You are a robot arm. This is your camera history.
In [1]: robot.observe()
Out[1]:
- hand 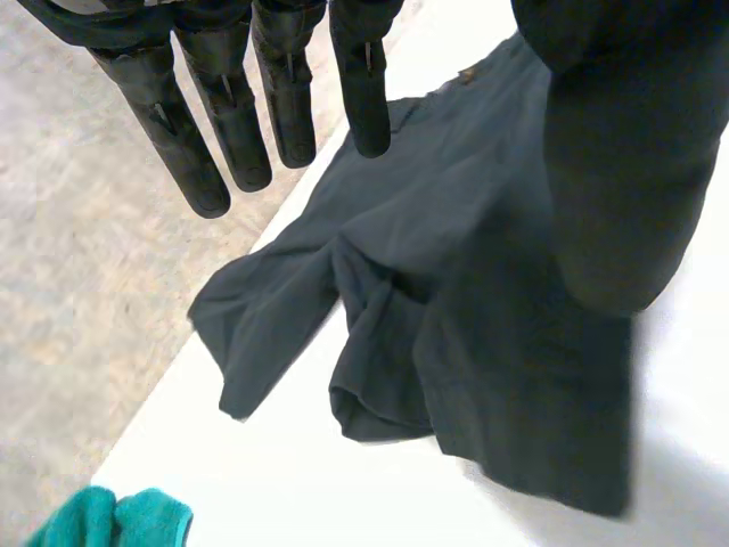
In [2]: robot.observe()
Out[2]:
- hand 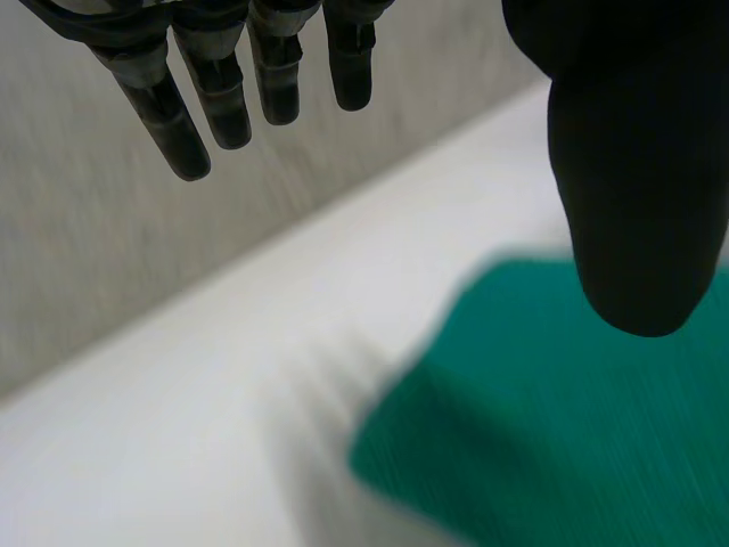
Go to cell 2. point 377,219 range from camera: 0.586 metres
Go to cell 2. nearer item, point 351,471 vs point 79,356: point 351,471
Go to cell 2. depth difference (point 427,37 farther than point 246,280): 0.110 metres
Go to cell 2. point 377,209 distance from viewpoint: 0.618 metres
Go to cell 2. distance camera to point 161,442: 0.358 metres
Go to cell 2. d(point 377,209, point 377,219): 0.037 metres
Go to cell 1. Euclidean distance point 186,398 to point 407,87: 0.509 metres
